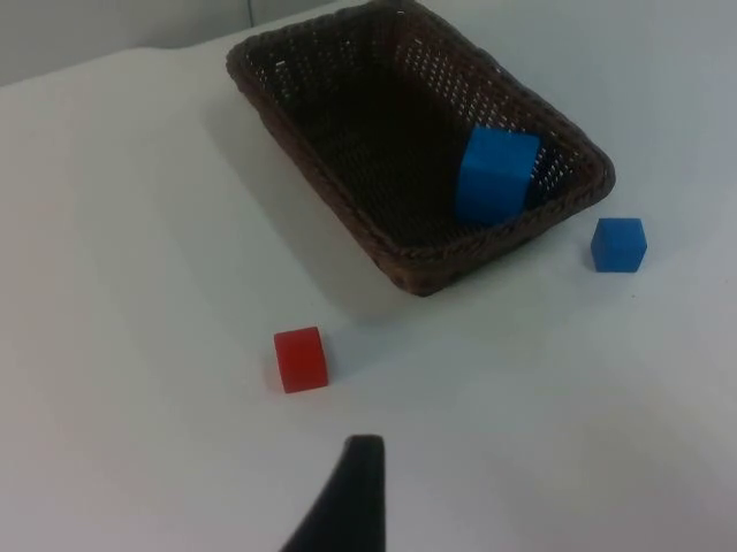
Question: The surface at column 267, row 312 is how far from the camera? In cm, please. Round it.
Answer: It's roughly 50 centimetres from the lens.

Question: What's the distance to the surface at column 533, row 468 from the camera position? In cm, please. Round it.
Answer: 42 centimetres.

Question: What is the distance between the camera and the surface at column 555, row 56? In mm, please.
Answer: 704 millimetres from the camera.

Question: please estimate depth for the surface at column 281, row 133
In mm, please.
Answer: It's 519 millimetres away.

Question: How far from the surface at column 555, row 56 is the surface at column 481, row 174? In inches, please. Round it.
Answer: Roughly 11 inches.

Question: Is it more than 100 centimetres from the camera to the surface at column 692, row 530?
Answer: no

